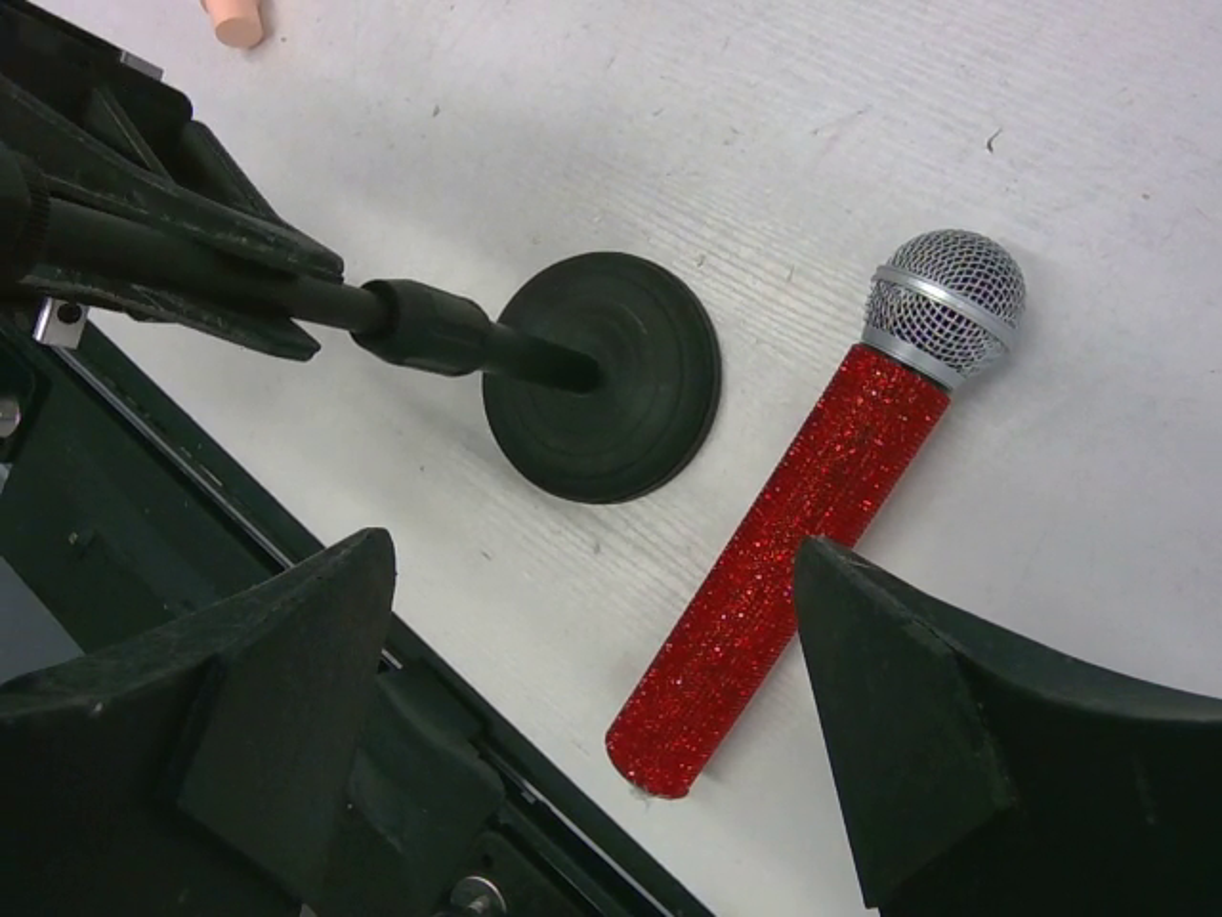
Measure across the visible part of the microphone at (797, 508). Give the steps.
Actual size ≈ 22.8 cm
Opposite edges: (614, 762), (992, 241)
Size in the image = √((992 − 614)² + (762 − 241)²) = 644 px
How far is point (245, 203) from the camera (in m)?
0.187
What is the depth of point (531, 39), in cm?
35.6
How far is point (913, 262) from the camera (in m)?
0.244
